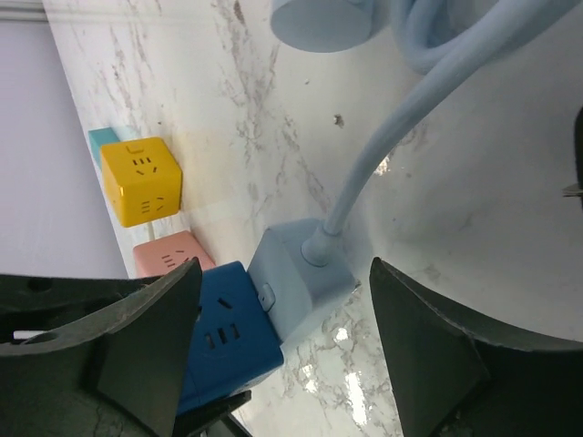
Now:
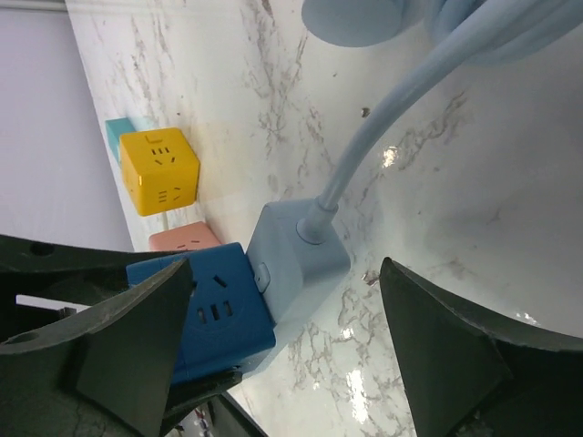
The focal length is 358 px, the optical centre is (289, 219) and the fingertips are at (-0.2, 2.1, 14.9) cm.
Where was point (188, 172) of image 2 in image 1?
[170, 181]
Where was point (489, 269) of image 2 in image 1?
[463, 275]
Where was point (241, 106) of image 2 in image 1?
[219, 114]
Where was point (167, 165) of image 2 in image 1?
[149, 175]
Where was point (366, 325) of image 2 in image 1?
[349, 332]
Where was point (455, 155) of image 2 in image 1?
[426, 161]
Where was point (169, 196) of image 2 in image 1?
[152, 206]
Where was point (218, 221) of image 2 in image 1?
[202, 230]
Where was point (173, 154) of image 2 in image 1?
[155, 164]
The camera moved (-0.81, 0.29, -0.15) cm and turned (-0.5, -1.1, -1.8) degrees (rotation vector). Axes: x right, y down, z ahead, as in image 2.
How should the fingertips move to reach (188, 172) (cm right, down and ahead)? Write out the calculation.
In image 1: (170, 181)
Lens distortion: small
With the camera's turn undone = (170, 181) rotated by (0.5, 1.1, 1.8) degrees = (179, 174)
Disparity in x = 179 - 188 = -9 px, too small to triangulate
Depth by eye ≈ 34.2 cm
Right of the camera ≈ -9.8 cm
Down from the camera ≈ -4.5 cm
Offset = (right, down, depth) - fingertips = (-9.8, -4.5, 34.2) - (-0.2, 2.1, 14.9) = (-9.6, -6.6, 19.3) cm
Is that point where the fingertips would close? no
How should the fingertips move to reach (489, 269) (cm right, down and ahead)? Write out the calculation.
In image 1: (463, 275)
Lens distortion: small, but the point shifts too little to triangulate reliably
Depth by eye ≈ 13.3 cm
Right of the camera = (x - centre x) × depth / focal length = (489 - 289) × 13.3 / 358 = 7.4 cm
Down from the camera = (y - centre y) × depth / focal length = (269 - 219) × 13.3 / 358 = 1.9 cm
Offset = (right, down, depth) - fingertips = (7.4, 1.9, 13.3) - (-0.2, 2.1, 14.9) = (7.6, -0.2, -1.6) cm
Is that point where the fingertips would close? no
